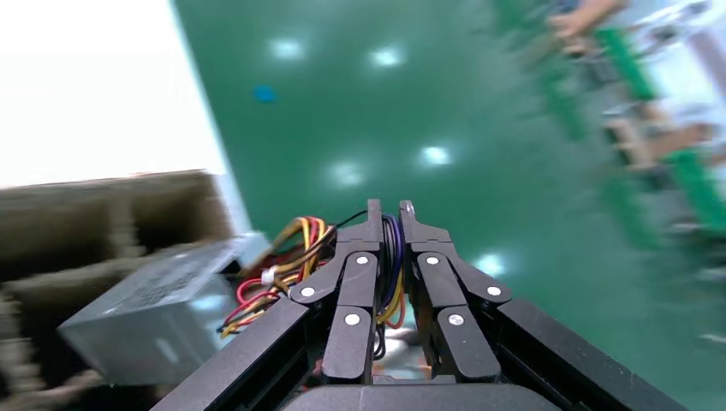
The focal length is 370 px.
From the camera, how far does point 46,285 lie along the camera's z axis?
1.030 feet

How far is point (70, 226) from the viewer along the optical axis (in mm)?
365

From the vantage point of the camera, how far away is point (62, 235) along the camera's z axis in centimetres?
37.0

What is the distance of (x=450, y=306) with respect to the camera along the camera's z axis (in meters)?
0.09

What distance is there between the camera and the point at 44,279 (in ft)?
1.03

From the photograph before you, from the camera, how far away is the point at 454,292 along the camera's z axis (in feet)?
0.32

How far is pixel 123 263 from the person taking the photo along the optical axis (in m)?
0.34

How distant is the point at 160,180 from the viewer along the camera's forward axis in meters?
0.39
